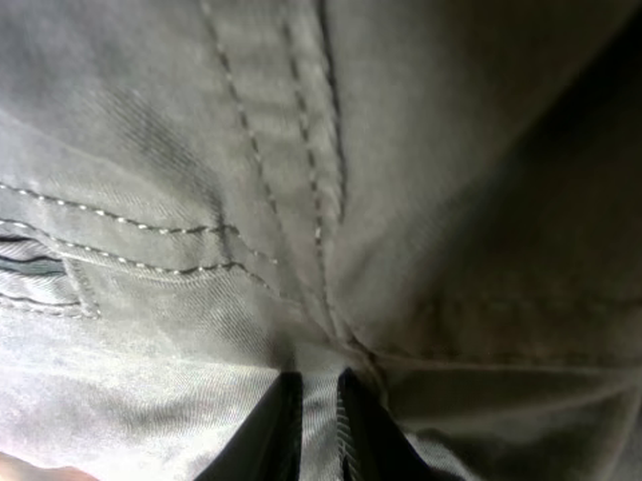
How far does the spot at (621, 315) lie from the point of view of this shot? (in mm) 70 mm.
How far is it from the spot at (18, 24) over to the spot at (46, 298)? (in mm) 62 mm.
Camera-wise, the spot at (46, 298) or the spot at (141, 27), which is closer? The spot at (141, 27).
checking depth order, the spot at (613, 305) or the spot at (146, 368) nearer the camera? The spot at (613, 305).
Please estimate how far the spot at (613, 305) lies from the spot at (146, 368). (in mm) 103 mm.
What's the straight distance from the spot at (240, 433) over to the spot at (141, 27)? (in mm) 61 mm.
